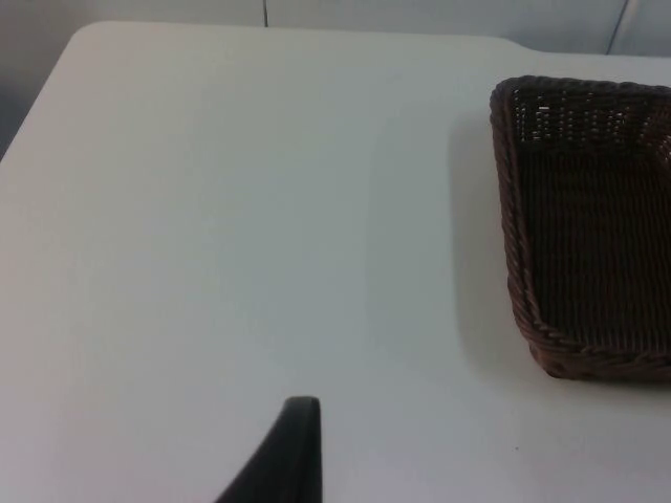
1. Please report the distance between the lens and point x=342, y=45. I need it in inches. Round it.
28 in
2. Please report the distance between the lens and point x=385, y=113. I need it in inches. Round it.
25 in
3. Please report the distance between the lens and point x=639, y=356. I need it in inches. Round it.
15 in
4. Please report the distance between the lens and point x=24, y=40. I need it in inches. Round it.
30 in
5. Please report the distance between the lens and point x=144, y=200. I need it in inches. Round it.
22 in
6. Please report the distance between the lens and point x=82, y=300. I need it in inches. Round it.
19 in
